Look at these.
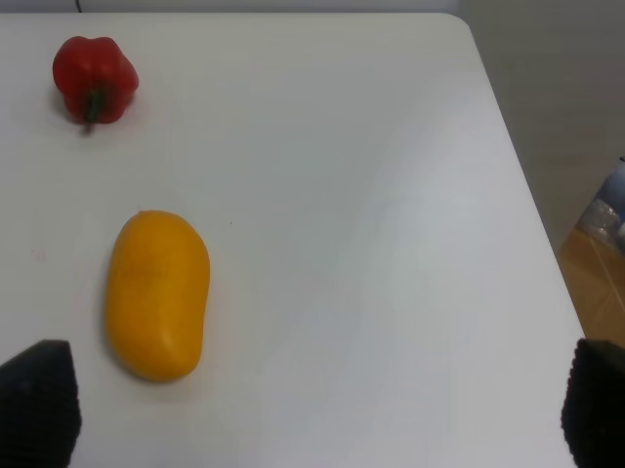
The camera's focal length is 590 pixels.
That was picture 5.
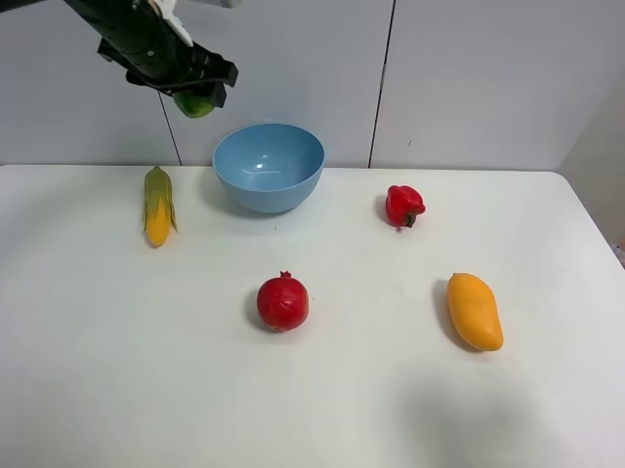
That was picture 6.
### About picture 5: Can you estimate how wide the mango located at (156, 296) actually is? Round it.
7 centimeters

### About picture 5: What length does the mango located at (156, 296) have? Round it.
11 centimeters

